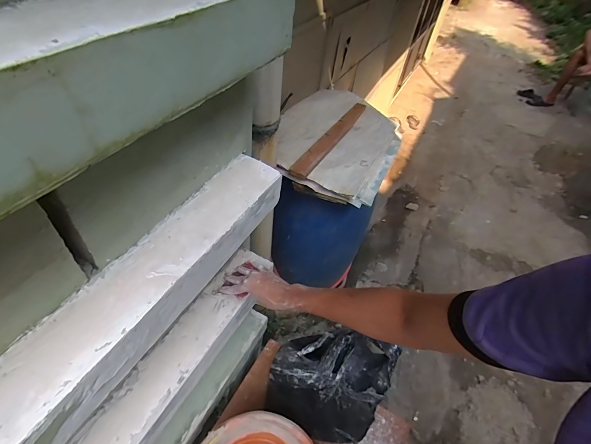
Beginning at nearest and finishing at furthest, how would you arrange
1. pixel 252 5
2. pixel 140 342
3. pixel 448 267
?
pixel 252 5, pixel 140 342, pixel 448 267

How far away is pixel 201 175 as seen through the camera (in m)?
0.511

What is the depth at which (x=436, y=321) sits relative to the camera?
15.78 inches

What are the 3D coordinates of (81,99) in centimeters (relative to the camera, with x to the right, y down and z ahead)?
(-13.8, -7.9, 20.8)

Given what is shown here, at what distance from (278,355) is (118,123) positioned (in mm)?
699

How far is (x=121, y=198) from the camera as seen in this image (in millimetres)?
393

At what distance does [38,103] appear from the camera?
0.611 ft

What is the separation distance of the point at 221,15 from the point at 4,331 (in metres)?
0.370

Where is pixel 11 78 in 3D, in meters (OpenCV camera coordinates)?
(-0.150, -0.076, 0.170)

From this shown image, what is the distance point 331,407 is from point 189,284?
563 mm

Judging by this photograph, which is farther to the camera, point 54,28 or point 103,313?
point 103,313

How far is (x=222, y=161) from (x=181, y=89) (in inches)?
10.55

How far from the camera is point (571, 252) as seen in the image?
191.2 cm

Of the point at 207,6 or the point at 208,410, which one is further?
the point at 208,410

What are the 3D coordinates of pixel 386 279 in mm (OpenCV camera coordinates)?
(499, 318, 1777)

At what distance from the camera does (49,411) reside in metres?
0.304

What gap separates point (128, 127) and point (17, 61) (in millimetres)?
83

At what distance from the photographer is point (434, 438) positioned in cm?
121.9

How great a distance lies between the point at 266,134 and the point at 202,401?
671 mm

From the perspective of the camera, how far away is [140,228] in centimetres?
44.1

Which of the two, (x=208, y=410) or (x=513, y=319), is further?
(x=208, y=410)

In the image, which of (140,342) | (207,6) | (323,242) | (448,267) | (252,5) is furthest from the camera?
(448,267)

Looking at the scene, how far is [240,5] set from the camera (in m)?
0.303
